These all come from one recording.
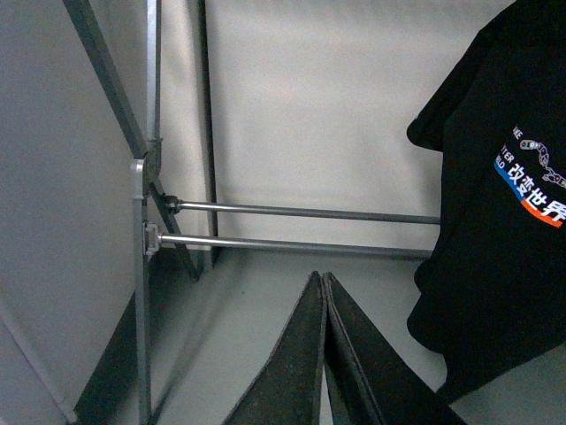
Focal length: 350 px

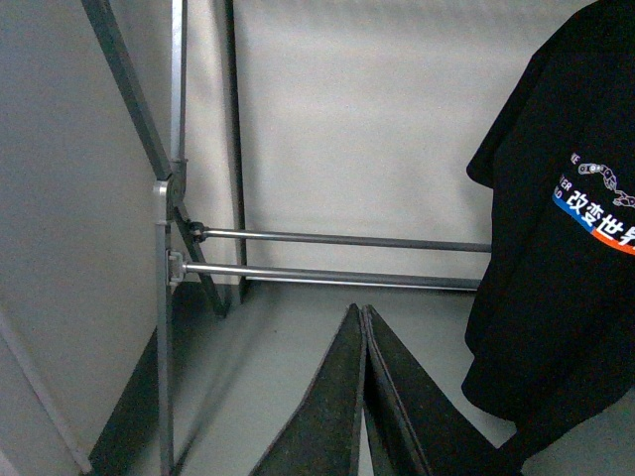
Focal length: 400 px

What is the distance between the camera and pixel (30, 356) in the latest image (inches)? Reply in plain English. 28.2 inches.
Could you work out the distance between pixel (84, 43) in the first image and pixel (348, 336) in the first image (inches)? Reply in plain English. Estimated: 26.6 inches.
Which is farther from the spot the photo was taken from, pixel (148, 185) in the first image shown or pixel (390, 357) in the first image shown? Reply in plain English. Looks like pixel (148, 185) in the first image shown.
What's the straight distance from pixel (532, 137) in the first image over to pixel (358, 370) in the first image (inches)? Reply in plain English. ~25.4 inches
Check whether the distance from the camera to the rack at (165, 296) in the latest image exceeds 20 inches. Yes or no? Yes
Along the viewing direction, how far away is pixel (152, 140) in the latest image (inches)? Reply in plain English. Roughly 30.2 inches.
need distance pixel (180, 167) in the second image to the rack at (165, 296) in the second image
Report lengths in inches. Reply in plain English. Somewhere around 12.5 inches.
